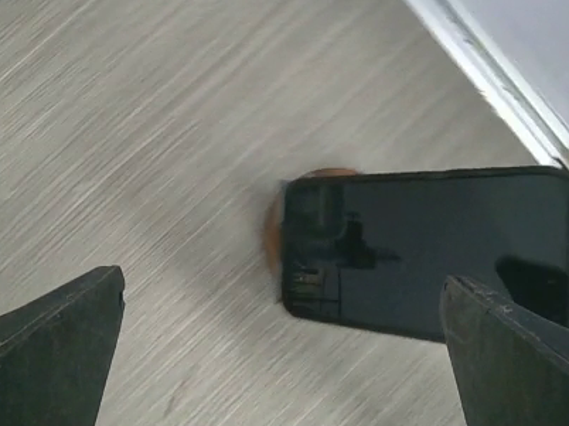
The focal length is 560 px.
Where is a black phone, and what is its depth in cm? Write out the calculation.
Pixel: (374, 245)
Endpoints: (427, 173), (435, 340)
Size in the image = √((435 - 427)² + (340 - 173)²) = 167 px
Real size ≈ 7.2 cm
Distance = focal length × real size / size in the image = 560 × 7.2 / 167 = 24.1 cm
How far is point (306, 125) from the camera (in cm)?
36.6
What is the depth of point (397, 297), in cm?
25.0
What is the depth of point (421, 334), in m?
0.243
